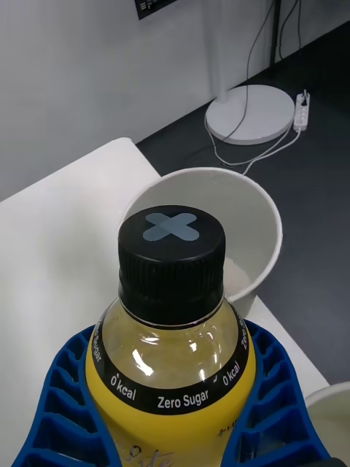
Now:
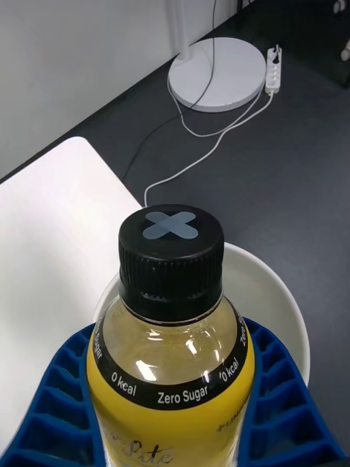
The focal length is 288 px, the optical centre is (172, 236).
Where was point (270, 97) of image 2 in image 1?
[297, 133]
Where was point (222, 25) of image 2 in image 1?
[256, 75]
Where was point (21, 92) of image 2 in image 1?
[80, 120]
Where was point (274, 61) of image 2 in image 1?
[302, 104]
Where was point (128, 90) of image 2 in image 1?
[169, 126]
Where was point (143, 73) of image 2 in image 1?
[183, 111]
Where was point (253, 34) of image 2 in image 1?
[284, 83]
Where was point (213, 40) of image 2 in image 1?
[247, 87]
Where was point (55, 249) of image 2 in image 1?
[96, 216]
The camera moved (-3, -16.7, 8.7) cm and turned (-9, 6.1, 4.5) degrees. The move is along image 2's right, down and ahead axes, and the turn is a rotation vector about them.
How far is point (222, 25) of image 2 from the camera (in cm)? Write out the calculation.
In image 1: (256, 75)
Lens distortion: too large to triangulate
Depth by eye ≈ 190.7 cm
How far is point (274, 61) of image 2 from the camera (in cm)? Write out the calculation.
In image 1: (302, 104)
Lens distortion: small
With the camera's turn undone = (302, 104) rotated by (9, -6.1, -4.5) degrees = (264, 42)
Parallax in y = 42 - 61 = -19 px
Pixels from centre = 42 - 236 = -194 px
Depth = (focal length × move down - pixels from centre × move ahead) / parallax = (288 × (-16.7) - (-194) × 8.7) / (-19) = (-4809.6 - (-1687.8)) / (-19) = -3121.8 / (-19) = 164.3 cm
